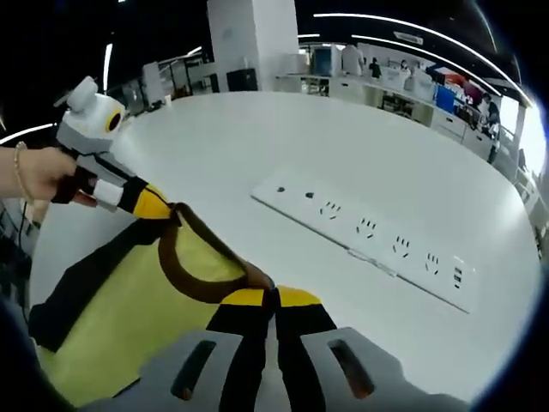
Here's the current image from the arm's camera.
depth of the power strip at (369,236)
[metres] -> It's about 0.154 m away.
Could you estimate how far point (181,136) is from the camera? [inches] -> Point (181,136) sits about 16.1 in away.
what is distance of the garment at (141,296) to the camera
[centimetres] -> I'd say 11.9 cm.
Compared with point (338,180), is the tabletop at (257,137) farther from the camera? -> Yes
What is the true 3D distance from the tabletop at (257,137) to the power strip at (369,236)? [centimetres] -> The distance is about 26.9 cm.
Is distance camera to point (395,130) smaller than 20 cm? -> No
